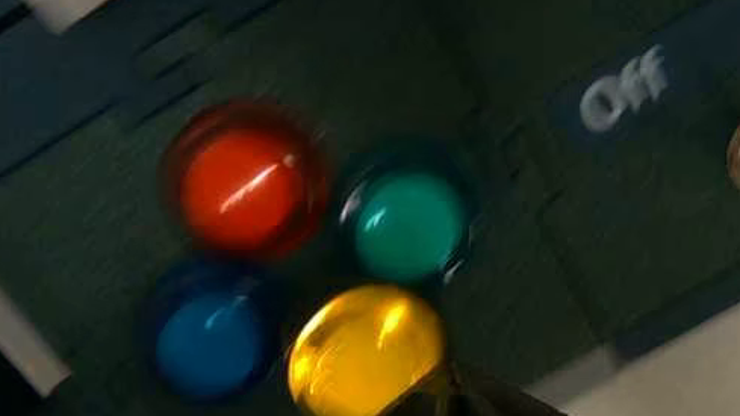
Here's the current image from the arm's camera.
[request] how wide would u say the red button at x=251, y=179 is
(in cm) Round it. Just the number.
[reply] 3
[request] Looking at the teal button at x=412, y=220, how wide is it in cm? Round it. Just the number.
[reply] 2
